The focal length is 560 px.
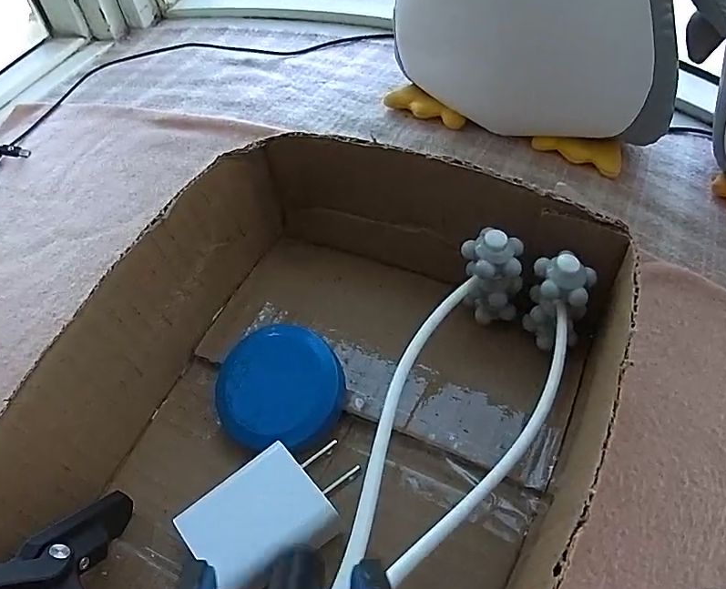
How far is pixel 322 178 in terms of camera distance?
0.805 feet

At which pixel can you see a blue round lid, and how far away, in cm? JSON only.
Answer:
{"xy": [280, 388], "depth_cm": 20.1}

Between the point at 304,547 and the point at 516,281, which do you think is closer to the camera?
the point at 304,547

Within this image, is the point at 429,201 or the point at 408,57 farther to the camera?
the point at 408,57

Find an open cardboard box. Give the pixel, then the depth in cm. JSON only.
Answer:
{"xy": [598, 438], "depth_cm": 14.2}

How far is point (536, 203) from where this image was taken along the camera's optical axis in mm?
201

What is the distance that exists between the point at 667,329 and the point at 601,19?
164 mm

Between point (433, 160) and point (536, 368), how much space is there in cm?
8.9

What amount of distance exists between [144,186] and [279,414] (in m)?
0.201

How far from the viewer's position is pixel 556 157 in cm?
32.3

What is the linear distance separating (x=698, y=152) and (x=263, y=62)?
0.328 metres

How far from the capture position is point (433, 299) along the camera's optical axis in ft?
0.803

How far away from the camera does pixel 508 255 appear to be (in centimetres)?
20.1

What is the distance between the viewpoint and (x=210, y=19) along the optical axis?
0.506 meters

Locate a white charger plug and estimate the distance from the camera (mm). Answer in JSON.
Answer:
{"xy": [261, 520], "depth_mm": 165}

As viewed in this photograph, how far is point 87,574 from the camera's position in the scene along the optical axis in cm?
17.1

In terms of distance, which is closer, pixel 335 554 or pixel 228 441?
pixel 335 554

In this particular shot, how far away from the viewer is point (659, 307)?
24.5 centimetres

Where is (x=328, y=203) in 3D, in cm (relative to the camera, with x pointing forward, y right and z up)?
(25.6, -1.5, 4.2)

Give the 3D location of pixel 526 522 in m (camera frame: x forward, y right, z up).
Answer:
(0.179, 0.059, -0.076)
